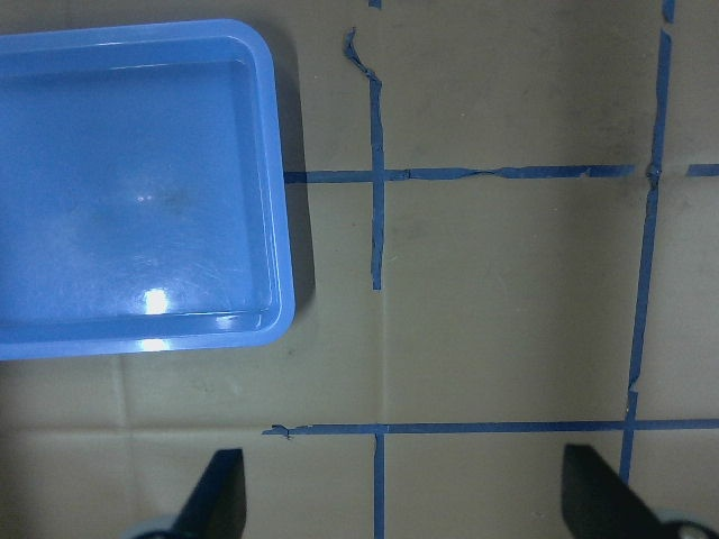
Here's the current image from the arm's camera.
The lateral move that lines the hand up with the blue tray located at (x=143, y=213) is 20.6 centimetres to the left.
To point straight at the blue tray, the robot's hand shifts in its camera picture up.
